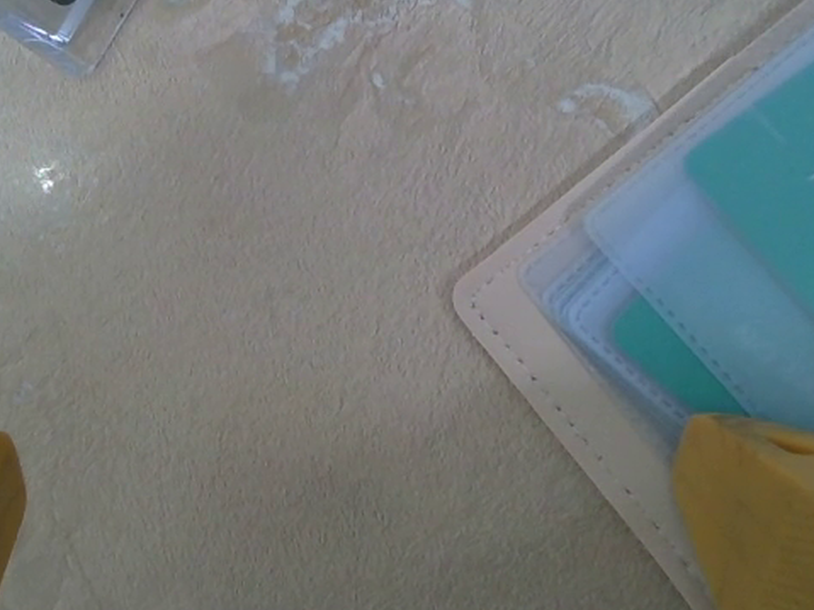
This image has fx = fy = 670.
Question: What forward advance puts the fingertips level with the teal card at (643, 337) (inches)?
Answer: 0.4in

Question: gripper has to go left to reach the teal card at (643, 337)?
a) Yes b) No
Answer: b) No

